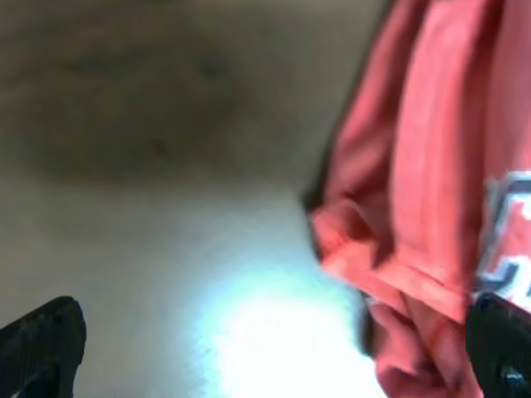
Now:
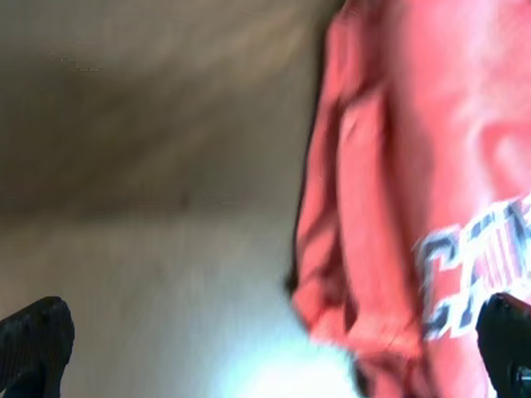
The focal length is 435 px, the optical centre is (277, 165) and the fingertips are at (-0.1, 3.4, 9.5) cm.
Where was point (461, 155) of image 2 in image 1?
out of view
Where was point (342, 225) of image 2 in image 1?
[397, 140]
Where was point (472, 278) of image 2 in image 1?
out of view
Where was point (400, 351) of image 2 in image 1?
[438, 307]
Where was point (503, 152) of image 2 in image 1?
out of view
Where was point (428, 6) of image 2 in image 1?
out of view
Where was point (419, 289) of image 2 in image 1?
[481, 237]
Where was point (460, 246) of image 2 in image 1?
out of view
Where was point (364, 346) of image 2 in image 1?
[392, 291]
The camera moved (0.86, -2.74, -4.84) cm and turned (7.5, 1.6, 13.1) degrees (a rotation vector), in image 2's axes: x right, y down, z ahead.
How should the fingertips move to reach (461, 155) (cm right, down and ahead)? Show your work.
Match in image 1: out of view, so can't triangulate
Depth ~ 20.4 cm
Right of the camera = (x - centre x) * depth / focal length = (461 - 277) * 20.4 / 435 = 8.6 cm
Down from the camera = (y - centre y) * depth / focal length = (155 - 165) * 20.4 / 435 = -0.5 cm
Offset = (right, down, depth) - fingertips = (8.6, -0.5, 20.4) - (-0.1, 3.4, 9.5) = (8.7, -3.9, 10.9) cm
Between the fingers? no
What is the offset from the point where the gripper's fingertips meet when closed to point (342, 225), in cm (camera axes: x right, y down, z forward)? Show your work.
Match in image 1: (397, 140)
Lens distortion: small
Corrected for the turn = (397, 140) rotated by (-7.5, -1.6, -13.1) degrees = (382, 172)
Disparity in y = 172 - 225 = -53 px
Pixels from centre = 172 - 165 = 7 px
Depth = (focal length * move down - pixels from centre * move ahead) / disparity = (435 * (-2.74) - 7 * (-4.84)) / (-53) = (-1191.9 - (-33.88)) / (-53) = -1158.02 / (-53) = 21.8 cm
Right of the camera = (x - centre x) * depth / focal length = (342 - 277) * 21.8 / 435 = 3.3 cm
Down from the camera = (y - centre y) * depth / focal length = (225 - 165) * 21.8 / 435 = 3.0 cm
Offset = (right, down, depth) - fingertips = (3.3, 3.0, 21.8) - (-0.1, 3.4, 9.5) = (3.4, -0.4, 12.3) cm
Between the fingers? no
